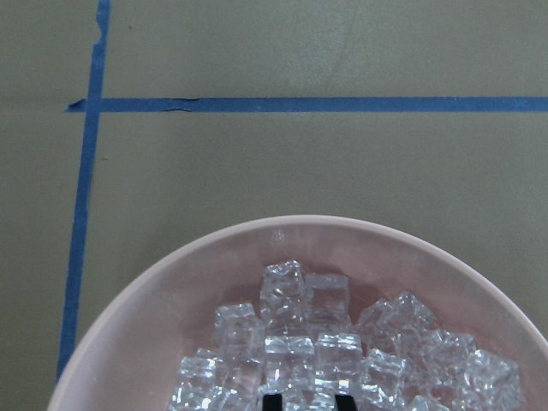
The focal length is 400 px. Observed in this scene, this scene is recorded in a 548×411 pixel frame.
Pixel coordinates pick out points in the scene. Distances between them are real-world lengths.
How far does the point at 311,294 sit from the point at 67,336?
0.16 metres

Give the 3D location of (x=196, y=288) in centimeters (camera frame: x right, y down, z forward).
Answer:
(-3.7, 3.9, 18.4)

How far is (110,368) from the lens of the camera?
0.17 metres

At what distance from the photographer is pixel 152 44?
279 mm

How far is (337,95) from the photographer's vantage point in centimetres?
26.6

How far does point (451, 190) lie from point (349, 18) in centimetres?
13.6

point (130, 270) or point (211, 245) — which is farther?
point (130, 270)

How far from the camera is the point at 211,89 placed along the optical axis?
27.1cm

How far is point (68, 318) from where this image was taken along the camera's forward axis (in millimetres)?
252

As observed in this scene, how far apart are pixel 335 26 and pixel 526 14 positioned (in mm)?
130

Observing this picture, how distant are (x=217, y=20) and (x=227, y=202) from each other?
130 mm

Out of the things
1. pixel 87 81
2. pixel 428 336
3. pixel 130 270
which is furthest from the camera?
pixel 87 81

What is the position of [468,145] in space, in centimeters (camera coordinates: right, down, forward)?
(12.5, -3.8, 25.6)

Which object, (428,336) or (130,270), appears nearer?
(428,336)

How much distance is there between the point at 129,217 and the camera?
0.26 m

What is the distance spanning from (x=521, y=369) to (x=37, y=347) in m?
0.27

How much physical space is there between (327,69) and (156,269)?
0.600 ft

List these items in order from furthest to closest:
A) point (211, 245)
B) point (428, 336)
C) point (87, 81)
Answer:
point (87, 81)
point (428, 336)
point (211, 245)

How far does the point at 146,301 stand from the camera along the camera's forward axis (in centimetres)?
16.3

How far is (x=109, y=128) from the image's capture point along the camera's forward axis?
0.888 feet

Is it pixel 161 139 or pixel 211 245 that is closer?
pixel 211 245

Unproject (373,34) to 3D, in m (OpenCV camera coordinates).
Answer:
(0.068, -0.116, 0.271)

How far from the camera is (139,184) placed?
0.26 m
